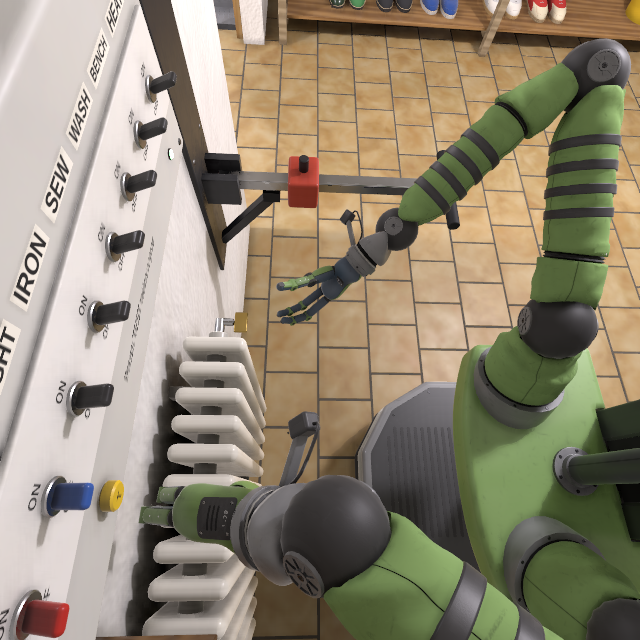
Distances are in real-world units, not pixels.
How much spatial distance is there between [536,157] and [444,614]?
2.45 metres

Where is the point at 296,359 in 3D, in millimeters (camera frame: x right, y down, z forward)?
(-95, 160, 1627)

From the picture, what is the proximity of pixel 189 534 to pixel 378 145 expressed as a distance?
6.941ft

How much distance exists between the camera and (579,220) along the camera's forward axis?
2.096ft

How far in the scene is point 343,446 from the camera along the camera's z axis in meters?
1.50

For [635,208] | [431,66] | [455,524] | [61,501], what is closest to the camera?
[61,501]

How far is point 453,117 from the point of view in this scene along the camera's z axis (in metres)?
2.24

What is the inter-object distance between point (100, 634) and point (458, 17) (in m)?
3.06

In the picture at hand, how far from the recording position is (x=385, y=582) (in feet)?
0.78

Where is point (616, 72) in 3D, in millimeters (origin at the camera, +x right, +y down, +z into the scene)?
(434, -362, 590)

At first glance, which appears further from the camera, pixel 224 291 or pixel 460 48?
pixel 460 48

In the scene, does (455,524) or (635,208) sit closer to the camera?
(455,524)

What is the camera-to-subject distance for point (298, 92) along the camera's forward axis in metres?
2.24

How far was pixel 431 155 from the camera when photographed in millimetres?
2115

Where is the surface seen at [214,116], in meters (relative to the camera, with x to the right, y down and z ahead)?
(-0.277, -0.533, 1.056)

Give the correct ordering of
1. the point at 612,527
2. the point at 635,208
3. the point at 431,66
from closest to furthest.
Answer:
the point at 612,527
the point at 635,208
the point at 431,66

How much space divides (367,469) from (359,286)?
0.81 meters

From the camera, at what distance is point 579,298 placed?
0.66 metres

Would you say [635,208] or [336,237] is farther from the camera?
[635,208]

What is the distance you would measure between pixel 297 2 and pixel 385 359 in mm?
2154

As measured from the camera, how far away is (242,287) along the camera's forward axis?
1662mm

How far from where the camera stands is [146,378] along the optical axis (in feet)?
2.02

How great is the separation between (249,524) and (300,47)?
2.74m
